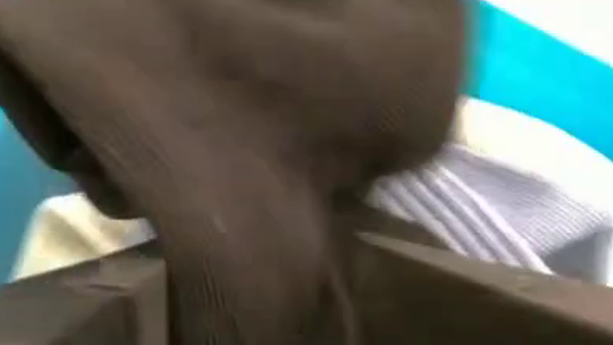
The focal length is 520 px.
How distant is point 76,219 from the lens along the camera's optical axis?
0.151 m

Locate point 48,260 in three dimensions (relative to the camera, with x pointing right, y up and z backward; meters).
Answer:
(-0.081, -0.028, -0.150)

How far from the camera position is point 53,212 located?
154mm

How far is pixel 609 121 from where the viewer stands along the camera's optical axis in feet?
0.587

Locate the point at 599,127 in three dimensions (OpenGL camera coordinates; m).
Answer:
(0.093, 0.015, -0.181)

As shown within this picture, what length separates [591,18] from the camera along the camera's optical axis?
26.3 centimetres

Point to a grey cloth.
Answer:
[480, 212]

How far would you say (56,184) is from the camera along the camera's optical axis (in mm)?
167

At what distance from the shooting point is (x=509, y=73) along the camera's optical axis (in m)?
0.175

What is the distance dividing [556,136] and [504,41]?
0.122 ft

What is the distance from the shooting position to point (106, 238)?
148 mm

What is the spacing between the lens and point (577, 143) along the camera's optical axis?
0.183 metres

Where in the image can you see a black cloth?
(227, 68)

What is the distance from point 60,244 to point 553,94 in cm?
16.3
